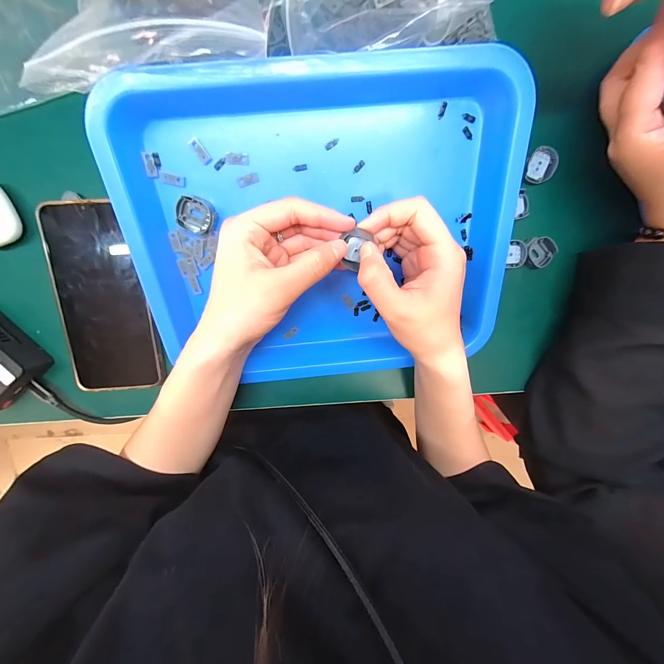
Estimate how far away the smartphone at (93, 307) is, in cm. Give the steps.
Edges: (78, 200), (124, 390)
Actual span across the view ≈ 17.3 cm
Apparent span = √((124 - 78)² + (390 - 200)²) = 195 px
Focal length ≈ 300 px
Depth = focal length · actual span / apparent span = 300 · 17.3 / 195 = 26.6 cm
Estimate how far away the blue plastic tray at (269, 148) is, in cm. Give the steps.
Edges: (85, 131), (531, 131)
Actual span across the view ≈ 35.7 cm
Apparent span = 531 - 85 = 446 px
Depth = focal length · actual span / apparent span = 300 · 35.7 / 446 = 24.0 cm
